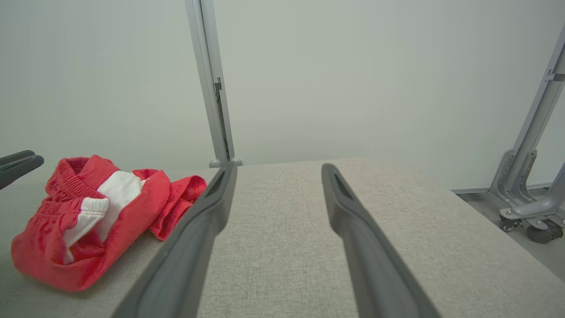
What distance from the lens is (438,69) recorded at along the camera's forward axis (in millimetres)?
610

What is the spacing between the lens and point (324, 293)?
0.195 m

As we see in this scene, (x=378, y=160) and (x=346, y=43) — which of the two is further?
(x=346, y=43)

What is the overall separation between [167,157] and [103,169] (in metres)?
0.497

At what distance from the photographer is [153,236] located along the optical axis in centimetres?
25.7

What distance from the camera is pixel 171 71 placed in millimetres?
596

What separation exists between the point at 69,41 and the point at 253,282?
0.769 m

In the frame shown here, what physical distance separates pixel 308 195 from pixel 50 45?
78.6 cm

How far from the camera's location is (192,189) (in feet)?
0.952

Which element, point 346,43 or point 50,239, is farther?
point 346,43

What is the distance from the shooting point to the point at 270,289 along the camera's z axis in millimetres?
199

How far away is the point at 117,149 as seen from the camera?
68.3 cm

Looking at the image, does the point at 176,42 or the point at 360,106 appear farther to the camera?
the point at 360,106

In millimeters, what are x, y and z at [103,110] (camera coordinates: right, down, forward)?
(-530, -137, 629)

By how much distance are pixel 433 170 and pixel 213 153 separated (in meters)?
0.769

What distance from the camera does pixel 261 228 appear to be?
0.267 meters

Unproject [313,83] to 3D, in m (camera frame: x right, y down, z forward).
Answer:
(0.092, -0.211, 0.625)

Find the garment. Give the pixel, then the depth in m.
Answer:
(88, 221), 0.191 m
